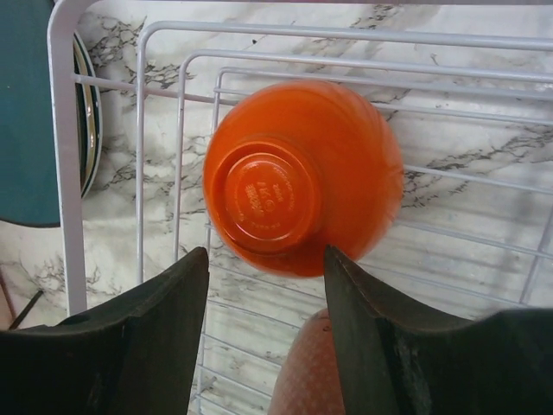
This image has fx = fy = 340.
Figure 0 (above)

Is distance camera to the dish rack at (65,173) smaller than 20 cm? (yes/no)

Yes.

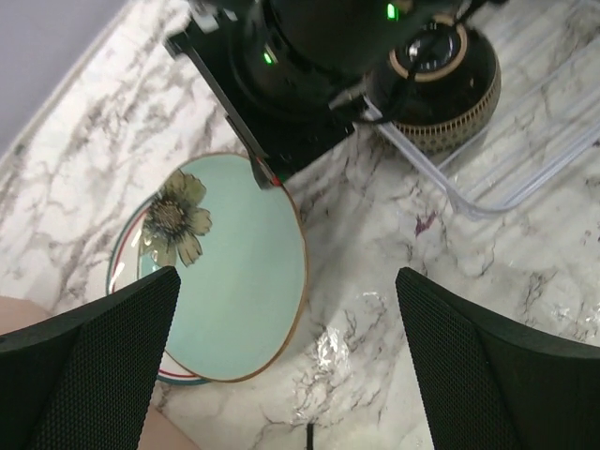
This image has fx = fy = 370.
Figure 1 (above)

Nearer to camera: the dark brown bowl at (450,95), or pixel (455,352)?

Pixel (455,352).

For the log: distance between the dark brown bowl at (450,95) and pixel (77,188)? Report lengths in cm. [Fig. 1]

About 43.7 cm.

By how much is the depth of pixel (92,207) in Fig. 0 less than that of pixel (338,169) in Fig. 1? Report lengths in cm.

4.7 cm.

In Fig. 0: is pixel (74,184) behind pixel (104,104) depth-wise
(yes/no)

No.

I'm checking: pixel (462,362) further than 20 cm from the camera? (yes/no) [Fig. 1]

No.

